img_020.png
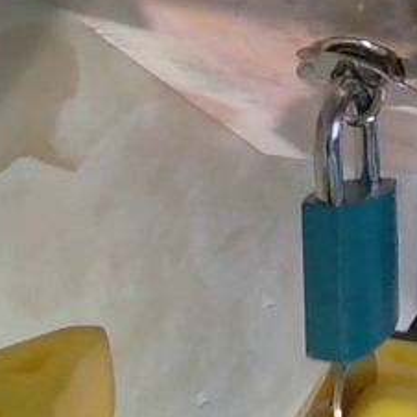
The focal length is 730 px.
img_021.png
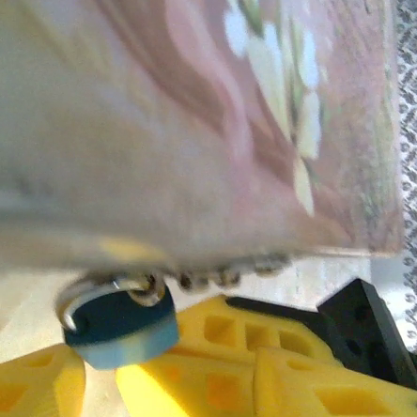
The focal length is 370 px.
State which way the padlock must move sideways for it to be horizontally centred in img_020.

Left.

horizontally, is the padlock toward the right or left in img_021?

Left.

